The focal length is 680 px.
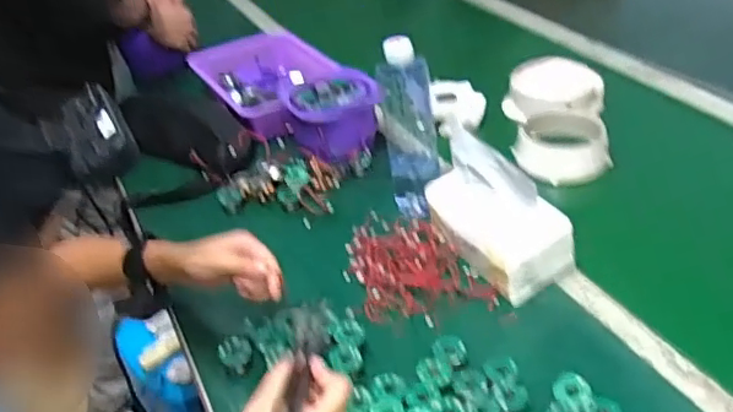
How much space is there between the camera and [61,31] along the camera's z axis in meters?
1.217

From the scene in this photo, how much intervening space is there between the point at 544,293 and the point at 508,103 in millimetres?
449

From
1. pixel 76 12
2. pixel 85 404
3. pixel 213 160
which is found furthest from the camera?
pixel 85 404

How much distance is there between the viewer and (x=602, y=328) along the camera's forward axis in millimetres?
714

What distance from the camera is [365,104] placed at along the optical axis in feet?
3.311

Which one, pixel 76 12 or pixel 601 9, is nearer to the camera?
pixel 76 12

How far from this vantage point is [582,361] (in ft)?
2.186

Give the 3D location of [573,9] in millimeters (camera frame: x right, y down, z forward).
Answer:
(481, -458, 1591)

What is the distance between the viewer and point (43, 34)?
119.7 cm

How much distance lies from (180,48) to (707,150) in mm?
957

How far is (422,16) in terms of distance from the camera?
7.330ft

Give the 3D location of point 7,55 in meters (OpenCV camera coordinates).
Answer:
(-0.643, -0.269, 1.225)

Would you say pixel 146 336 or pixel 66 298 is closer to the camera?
pixel 146 336

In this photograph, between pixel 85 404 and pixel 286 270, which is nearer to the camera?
pixel 286 270

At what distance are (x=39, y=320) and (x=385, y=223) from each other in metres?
0.926

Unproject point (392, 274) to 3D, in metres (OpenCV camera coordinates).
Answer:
(0.031, 0.080, 0.803)

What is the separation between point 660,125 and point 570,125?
0.162 metres

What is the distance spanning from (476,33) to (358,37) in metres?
0.385

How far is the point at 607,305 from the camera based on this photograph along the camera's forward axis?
2.441ft

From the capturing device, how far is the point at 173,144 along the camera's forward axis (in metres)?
1.005

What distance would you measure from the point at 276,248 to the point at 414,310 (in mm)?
198

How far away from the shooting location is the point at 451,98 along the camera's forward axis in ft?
3.653

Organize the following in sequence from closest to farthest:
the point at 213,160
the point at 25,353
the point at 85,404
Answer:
the point at 213,160 → the point at 25,353 → the point at 85,404
